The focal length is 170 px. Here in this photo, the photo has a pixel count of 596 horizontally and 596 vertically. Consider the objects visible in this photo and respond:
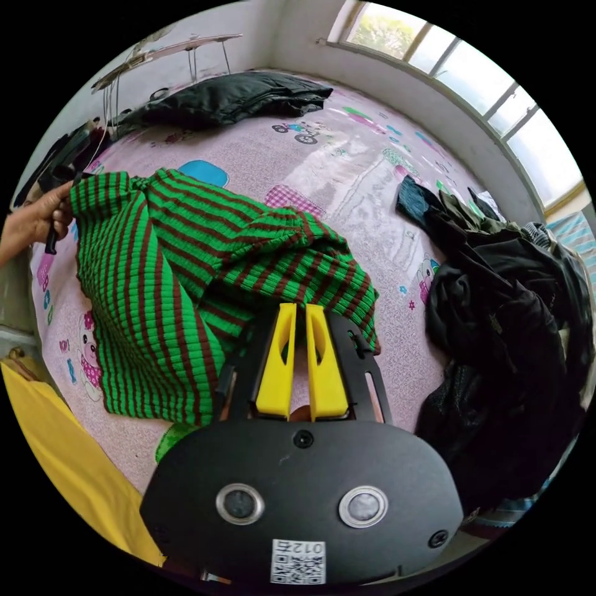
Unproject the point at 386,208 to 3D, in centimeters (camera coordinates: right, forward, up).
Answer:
(20.6, 33.9, 21.6)

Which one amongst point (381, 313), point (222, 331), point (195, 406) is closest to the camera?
point (195, 406)

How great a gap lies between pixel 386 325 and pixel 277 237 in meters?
0.213

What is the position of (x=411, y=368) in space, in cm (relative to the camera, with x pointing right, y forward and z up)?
(20.9, 26.5, -12.0)

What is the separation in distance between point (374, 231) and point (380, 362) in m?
0.244

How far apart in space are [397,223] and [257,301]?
351 millimetres

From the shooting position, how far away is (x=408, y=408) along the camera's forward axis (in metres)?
0.249

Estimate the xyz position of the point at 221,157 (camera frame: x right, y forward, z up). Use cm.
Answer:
(-17.2, 29.4, 33.2)

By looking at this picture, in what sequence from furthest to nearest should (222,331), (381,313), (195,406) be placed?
(381,313), (222,331), (195,406)

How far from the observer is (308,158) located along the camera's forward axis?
33.4 centimetres

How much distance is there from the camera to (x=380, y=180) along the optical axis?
36.7cm

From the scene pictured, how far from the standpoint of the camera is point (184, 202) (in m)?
0.210

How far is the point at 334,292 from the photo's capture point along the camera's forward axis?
0.215 m

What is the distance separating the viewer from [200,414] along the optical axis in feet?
0.440

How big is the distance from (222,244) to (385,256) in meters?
0.281

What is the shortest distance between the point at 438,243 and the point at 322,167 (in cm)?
34.7

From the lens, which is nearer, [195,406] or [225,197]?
[195,406]

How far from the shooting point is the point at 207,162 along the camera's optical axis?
0.284 metres

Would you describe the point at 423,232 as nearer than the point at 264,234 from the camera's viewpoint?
No

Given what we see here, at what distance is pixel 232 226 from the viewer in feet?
0.694

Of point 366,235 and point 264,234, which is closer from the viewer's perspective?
point 264,234

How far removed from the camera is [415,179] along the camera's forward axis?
42.3 centimetres

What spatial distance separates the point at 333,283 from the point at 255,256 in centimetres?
10.3
